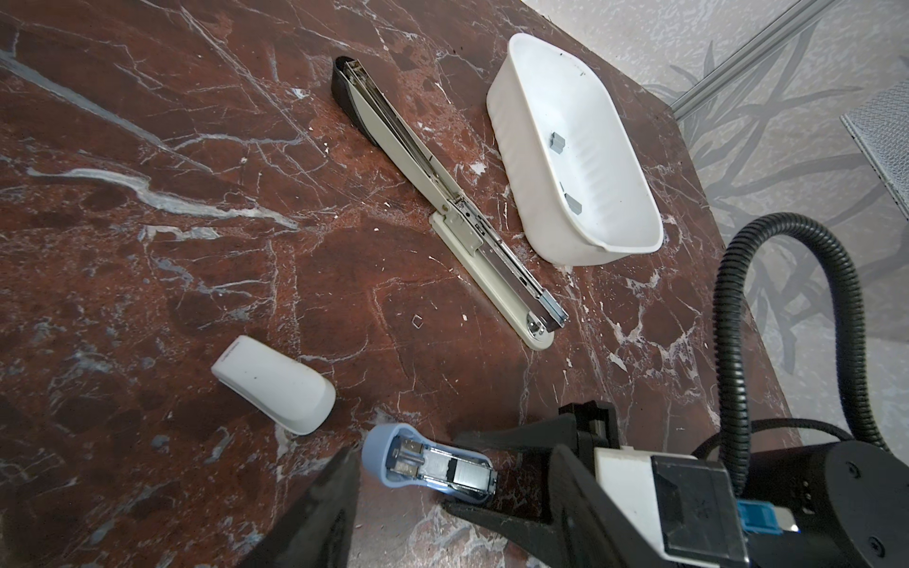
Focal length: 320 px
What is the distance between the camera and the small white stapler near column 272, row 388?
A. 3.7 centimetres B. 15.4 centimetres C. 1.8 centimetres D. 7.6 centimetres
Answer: B.
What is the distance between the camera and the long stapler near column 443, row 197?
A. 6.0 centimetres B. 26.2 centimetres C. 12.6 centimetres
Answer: B.
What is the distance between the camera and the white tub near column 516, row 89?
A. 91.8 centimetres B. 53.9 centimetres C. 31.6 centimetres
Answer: C.
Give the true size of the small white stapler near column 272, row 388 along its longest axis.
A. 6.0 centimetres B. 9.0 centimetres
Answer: A.
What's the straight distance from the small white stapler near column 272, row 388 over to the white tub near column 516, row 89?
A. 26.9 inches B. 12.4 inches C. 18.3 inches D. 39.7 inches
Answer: B.
